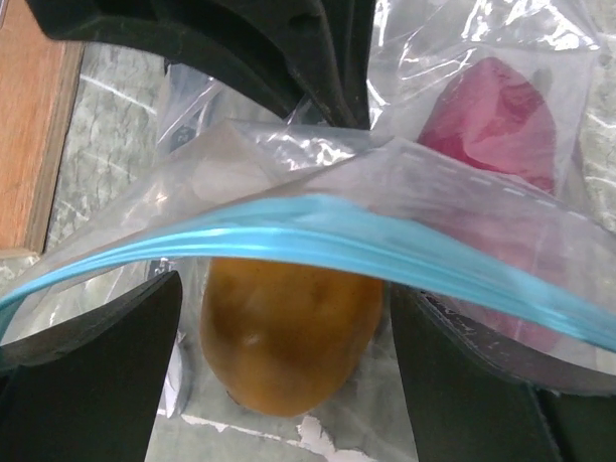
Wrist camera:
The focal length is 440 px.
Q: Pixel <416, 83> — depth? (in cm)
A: 21.9 cm.
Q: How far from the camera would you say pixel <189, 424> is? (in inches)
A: 7.6 in.
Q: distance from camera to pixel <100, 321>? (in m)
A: 0.097 m.
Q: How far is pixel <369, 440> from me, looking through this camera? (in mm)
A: 173 mm.
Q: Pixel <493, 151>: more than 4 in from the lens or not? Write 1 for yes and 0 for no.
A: 1
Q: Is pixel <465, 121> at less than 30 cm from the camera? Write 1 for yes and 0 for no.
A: 1
